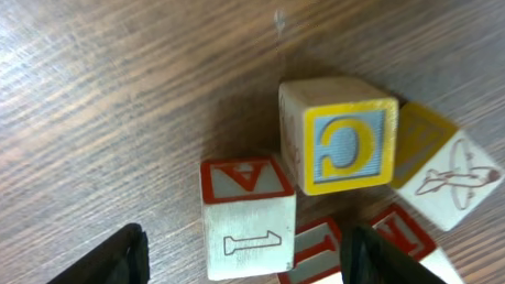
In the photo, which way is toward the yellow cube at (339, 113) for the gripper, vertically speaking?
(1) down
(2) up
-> 2
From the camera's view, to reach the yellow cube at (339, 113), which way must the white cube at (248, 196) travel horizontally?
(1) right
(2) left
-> 1
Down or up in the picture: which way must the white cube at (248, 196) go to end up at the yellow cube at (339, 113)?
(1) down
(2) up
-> 2
